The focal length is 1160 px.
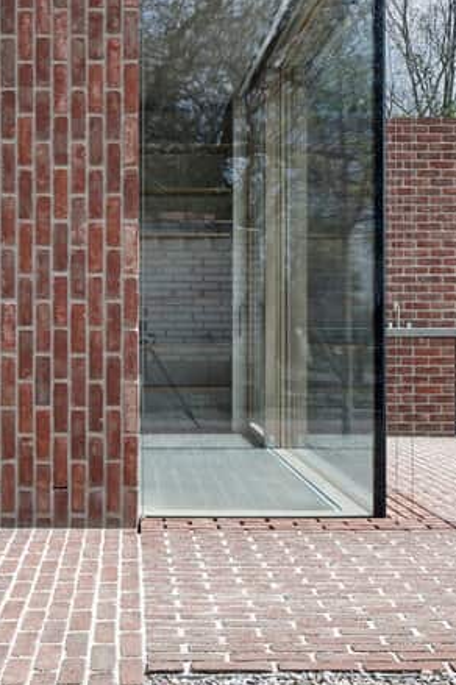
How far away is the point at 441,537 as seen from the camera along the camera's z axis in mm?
6194

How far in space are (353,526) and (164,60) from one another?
276cm

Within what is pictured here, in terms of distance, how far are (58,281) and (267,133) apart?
1.61 metres

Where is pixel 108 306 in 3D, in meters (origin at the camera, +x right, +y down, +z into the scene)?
(-0.64, -0.19, 6.18)

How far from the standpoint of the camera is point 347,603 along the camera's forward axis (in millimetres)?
4788

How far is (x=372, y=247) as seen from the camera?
6514 millimetres

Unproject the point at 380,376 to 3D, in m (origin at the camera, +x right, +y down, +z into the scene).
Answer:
(0.83, 0.18, 6.45)

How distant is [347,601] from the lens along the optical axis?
15.8 feet

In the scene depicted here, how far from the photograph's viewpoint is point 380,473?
21.7 ft

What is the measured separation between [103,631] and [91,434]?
201 centimetres

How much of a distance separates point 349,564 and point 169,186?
2.30m

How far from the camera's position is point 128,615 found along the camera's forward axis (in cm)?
453

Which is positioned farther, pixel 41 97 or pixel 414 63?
pixel 414 63

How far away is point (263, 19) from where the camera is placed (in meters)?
6.62

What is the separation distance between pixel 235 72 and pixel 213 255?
3.54ft

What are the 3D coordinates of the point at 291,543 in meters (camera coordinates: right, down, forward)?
(0.31, 1.00, 5.94)

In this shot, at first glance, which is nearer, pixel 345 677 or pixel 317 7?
pixel 345 677

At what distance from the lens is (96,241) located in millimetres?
6166

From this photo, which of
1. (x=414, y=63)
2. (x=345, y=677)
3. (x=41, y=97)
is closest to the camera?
(x=345, y=677)

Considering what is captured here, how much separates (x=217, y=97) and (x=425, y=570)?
9.38 feet

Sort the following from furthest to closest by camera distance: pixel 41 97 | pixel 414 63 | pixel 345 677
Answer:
pixel 414 63 > pixel 41 97 > pixel 345 677

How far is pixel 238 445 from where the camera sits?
22.1 ft

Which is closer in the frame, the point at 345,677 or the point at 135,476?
the point at 345,677
